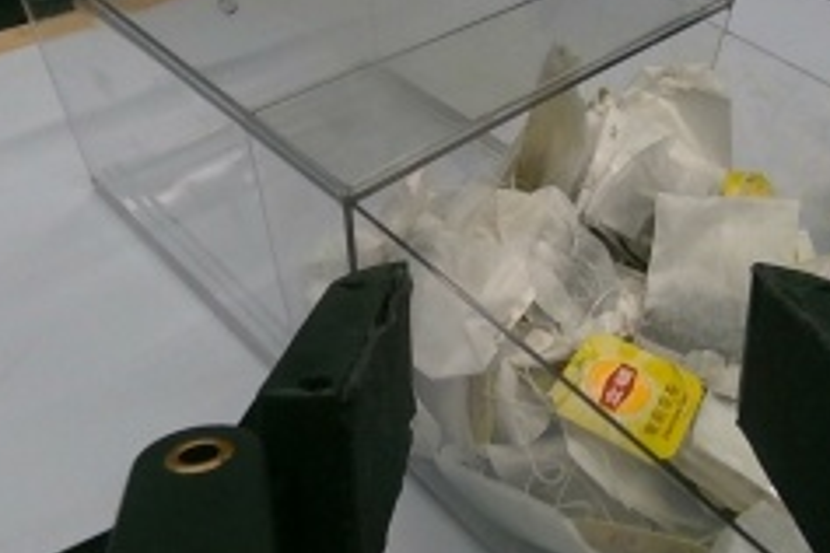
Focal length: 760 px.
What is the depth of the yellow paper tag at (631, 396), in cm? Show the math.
Physical size ≈ 3.2 cm
Opposite edges: (568, 365), (687, 424)
Size in the image = √((687 - 568)² + (424 - 365)²) = 133 px
Depth = focal length · physical size / size in the image = 760 · 3.2 / 133 = 18.3 cm
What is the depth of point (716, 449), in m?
0.18
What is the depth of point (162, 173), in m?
0.24
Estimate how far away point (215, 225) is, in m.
0.23
